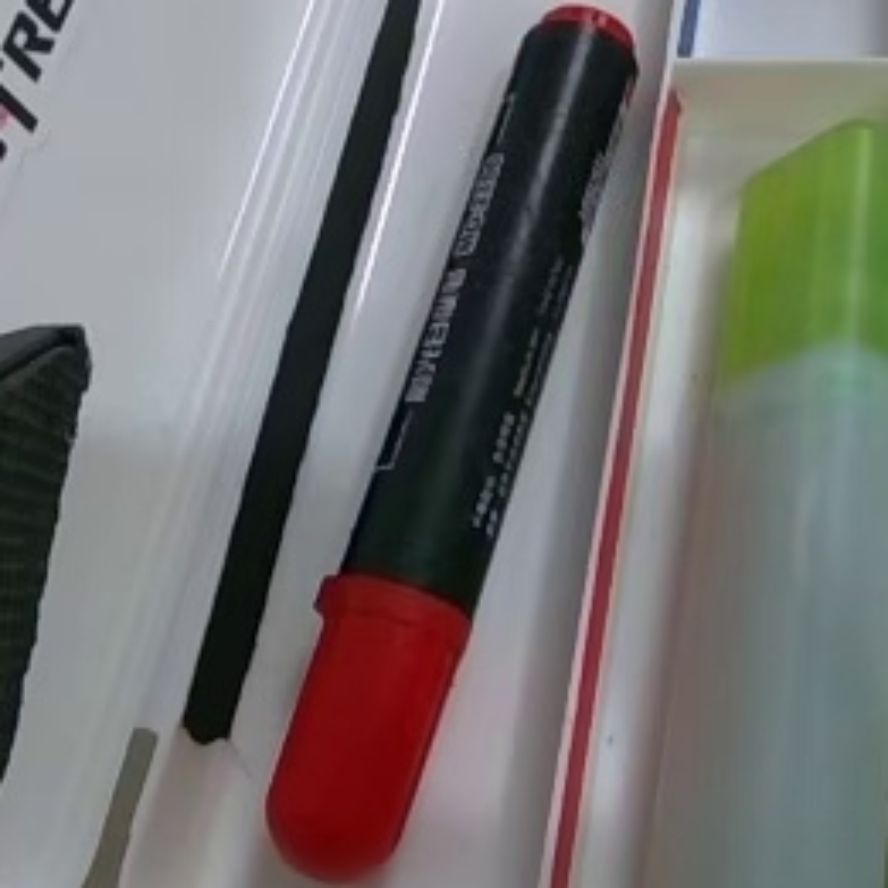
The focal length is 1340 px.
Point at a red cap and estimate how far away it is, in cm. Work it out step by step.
Location: (386, 654)
Edges: (306, 875), (403, 585)
Apparent size = √((403 - 306)² + (875 - 585)²) = 306 px
True size ≈ 3.1 cm
Distance = focal length × true size / apparent size = 1340 × 3.1 / 306 = 13.6 cm
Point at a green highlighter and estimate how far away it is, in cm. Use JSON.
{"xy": [767, 886], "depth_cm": 12.2}
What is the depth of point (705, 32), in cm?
18.8
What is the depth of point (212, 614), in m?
0.149
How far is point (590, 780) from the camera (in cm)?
14.2
